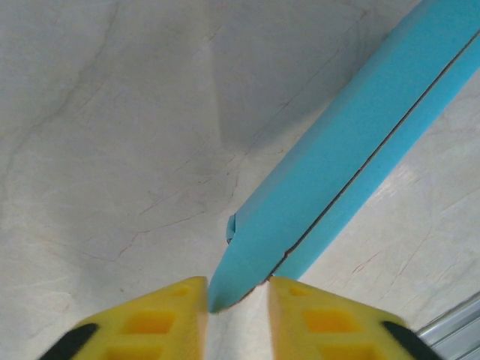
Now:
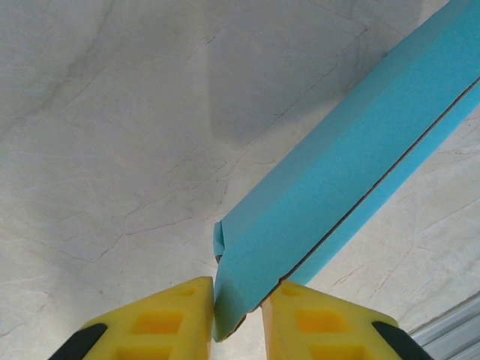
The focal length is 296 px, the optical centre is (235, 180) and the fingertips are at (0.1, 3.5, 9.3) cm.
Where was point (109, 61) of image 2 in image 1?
[116, 64]
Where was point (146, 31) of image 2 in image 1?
[150, 33]
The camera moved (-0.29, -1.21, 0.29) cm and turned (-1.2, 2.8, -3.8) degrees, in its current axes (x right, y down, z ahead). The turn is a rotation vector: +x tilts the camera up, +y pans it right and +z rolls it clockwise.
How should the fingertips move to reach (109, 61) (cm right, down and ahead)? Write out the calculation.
Same point in image 1: (116, 64)
Lens distortion: small
Corrected for the turn = (116, 64) rotated by (1.2, -2.8, 3.8) degrees = (106, 46)
Shift in y = 46 - 61 = -15 px
Pixels from centre = 46 - 180 = -134 px
Depth = (focal length * move down - pixels from centre * move ahead) / shift = (296 * (-1.21) - (-134) * 0.29) / (-15) = (-358.16 - (-38.86)) / (-15) = -319.3 / (-15) = 21.3 cm
Right of the camera ≈ -9.2 cm
Down from the camera ≈ -8.7 cm
Offset = (right, down, depth) - fingertips = (-9.2, -8.7, 21.3) - (0.1, 3.5, 9.3) = (-9.3, -12.2, 12.0) cm
Would the fingertips close on that exact spot? no
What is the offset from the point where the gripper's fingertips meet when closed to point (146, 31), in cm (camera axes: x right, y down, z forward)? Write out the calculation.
Same point in image 1: (150, 33)
Lens distortion: small
Corrected for the turn = (150, 33) rotated by (1.2, -2.8, 3.8) degrees = (144, 17)
Shift in y = 17 - 31 = -14 px
Pixels from centre = 17 - 180 = -163 px
Depth = (focal length * move down - pixels from centre * move ahead) / shift = (296 * (-1.21) - (-163) * 0.29) / (-14) = (-358.16 - (-47.27)) / (-14) = -310.89 / (-14) = 22.2 cm
Right of the camera ≈ -6.8 cm
Down from the camera ≈ -11.4 cm
Offset = (right, down, depth) - fingertips = (-6.8, -11.4, 22.2) - (0.1, 3.5, 9.3) = (-6.9, -14.9, 12.9) cm
Would the fingertips close on that exact spot? no
